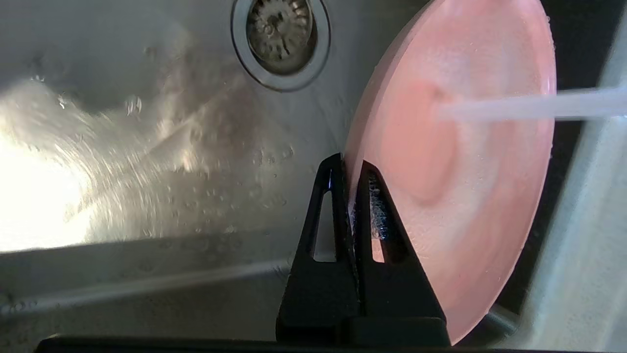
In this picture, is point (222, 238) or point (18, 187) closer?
point (18, 187)

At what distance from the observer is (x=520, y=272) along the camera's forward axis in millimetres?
350

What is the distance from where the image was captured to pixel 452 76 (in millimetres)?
158

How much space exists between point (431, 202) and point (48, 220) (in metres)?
0.277

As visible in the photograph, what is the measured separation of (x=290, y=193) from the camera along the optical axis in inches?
14.68

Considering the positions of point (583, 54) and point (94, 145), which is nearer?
point (94, 145)

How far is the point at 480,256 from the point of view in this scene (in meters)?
0.195

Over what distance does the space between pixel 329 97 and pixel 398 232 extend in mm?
296

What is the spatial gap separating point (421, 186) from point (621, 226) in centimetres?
40.3

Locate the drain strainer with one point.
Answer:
[279,41]

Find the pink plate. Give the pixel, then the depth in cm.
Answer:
[470, 186], 18.6 cm

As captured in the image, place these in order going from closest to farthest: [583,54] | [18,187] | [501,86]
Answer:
1. [501,86]
2. [18,187]
3. [583,54]

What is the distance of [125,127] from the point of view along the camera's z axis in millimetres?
257

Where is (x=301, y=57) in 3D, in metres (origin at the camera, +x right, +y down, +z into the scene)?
(-0.011, -0.129, 0.333)

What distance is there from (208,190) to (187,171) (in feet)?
0.096

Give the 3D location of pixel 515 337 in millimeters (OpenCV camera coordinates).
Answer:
(228, 175, 352)

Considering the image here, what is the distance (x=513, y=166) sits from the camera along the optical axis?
0.631ft

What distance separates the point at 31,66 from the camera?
0.214 meters

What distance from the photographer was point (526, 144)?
19.0cm
